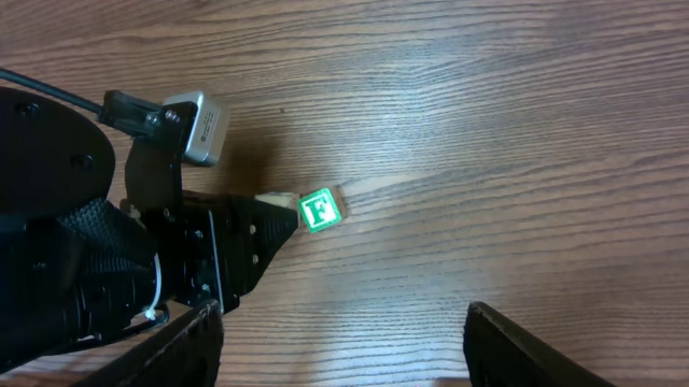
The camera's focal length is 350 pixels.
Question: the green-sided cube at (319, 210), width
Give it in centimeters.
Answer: 3.1

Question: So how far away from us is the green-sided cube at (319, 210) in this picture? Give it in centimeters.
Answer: 28.7

